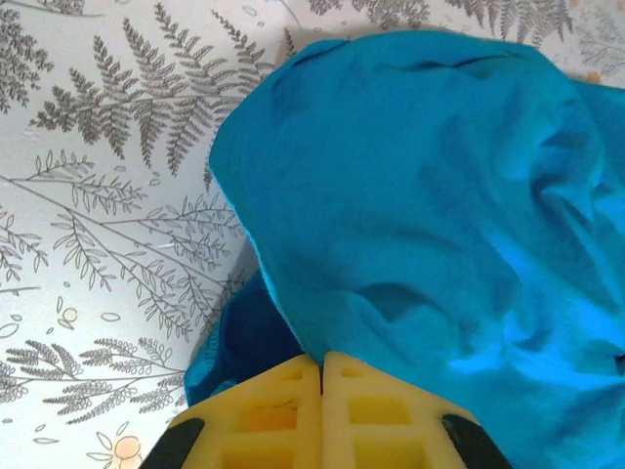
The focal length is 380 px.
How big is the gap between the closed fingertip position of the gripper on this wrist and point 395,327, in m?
0.134

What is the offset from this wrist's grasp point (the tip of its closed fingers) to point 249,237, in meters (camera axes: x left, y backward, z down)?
(0.037, -0.109, -0.033)

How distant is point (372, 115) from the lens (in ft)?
0.788

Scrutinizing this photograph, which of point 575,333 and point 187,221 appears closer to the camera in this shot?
point 187,221

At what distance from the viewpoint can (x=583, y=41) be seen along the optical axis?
1.186 feet

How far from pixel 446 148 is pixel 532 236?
89mm

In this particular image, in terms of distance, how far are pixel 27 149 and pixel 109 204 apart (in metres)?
0.041

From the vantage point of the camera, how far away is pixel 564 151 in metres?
0.280

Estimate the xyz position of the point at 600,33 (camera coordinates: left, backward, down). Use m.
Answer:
(-0.282, -0.374, -0.200)

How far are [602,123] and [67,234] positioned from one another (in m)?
0.386

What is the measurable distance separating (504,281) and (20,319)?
268 mm

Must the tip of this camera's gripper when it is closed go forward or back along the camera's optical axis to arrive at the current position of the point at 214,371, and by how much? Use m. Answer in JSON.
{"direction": "forward", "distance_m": 0.093}

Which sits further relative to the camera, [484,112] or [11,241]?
[484,112]

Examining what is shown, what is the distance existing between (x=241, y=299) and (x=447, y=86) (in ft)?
0.641

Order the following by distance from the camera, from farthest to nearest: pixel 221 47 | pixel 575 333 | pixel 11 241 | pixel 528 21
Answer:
pixel 528 21
pixel 575 333
pixel 221 47
pixel 11 241

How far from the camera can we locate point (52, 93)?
0.581ft

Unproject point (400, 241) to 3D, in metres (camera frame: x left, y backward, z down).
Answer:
(-0.053, -0.236, 0.004)

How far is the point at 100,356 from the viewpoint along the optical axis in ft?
0.575

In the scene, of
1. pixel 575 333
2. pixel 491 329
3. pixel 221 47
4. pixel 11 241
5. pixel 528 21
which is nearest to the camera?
pixel 11 241

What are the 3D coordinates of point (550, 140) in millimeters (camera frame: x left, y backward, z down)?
(-174, -280, -71)

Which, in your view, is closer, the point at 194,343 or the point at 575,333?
the point at 194,343

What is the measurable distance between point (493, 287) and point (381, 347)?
0.294 feet

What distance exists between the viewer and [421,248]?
0.783ft

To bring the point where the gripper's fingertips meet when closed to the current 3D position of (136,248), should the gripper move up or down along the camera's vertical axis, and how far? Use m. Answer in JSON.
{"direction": "up", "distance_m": 0.028}

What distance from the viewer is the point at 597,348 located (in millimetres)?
266

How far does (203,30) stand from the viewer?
21.0cm

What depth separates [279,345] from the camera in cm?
19.5
